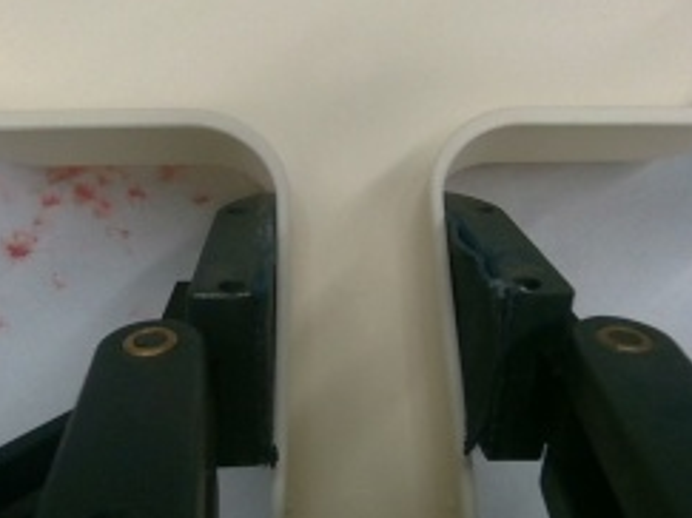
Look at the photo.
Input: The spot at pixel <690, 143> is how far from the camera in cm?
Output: 10.2 centimeters
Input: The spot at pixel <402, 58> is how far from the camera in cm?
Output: 11.5 centimeters
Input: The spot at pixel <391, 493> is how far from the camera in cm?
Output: 9.0 centimeters
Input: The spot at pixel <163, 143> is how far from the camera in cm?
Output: 9.4 centimeters
